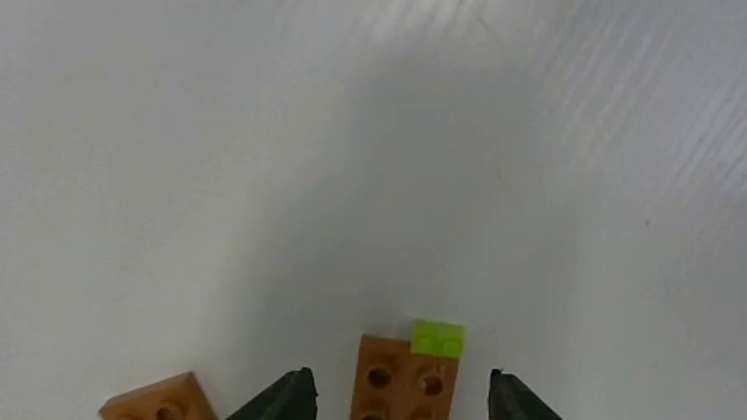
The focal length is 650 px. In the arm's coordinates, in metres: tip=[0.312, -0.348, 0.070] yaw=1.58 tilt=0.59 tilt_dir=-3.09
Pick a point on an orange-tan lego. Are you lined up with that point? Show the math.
Orange-tan lego: pixel (162, 415)
Where the gripper would land: (412, 313)
Gap right in the image ≈ -0.082 m
Gap up in the image ≈ -0.032 m
Image right, in the arm's axes = (cos(yaw), sin(yaw)) = (cos(1.58), sin(1.58)) = (-0.009, 1.000)
Image up, in the arm's axes = (-sin(yaw), cos(yaw)) = (-1.000, -0.009)
Move = gap right * image right + gap up * image up = -0.082 * (-0.009, 1.000) + (-0.032) * (-1.000, -0.009) = (0.033, -0.082) m
New position = tip + move = (0.312, -0.348) + (0.033, -0.082) = (0.345, -0.430) m
Length of the move = sqrt(0.033^2 + (-0.082)^2) = 0.088 m
Lined up (within 0.02 m)? 0.088 >= 0.02, so no
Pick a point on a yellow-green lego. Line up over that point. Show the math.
Yellow-green lego: pixel (435, 338)
Where the gripper would land: (412, 313)
Gap right in the image ≈ 0.007 m
Gap up in the image ≈ -0.006 m
Image right, in the arm's axes = (cos(yaw), sin(yaw)) = (cos(1.58), sin(1.58)) = (-0.009, 1.000)
Image up, in the arm's axes = (-sin(yaw), cos(yaw)) = (-1.000, -0.009)
Move = gap right * image right + gap up * image up = 0.007 * (-0.009, 1.000) + (-0.006) * (-1.000, -0.009) = (0.006, 0.007) m
New position = tip + move = (0.312, -0.348) + (0.006, 0.007) = (0.318, -0.341) m
Length of the move = sqrt(0.006^2 + 0.007^2) = 0.009 m
Lined up already (within 0.02 m)? 0.009 < 0.02, so yes
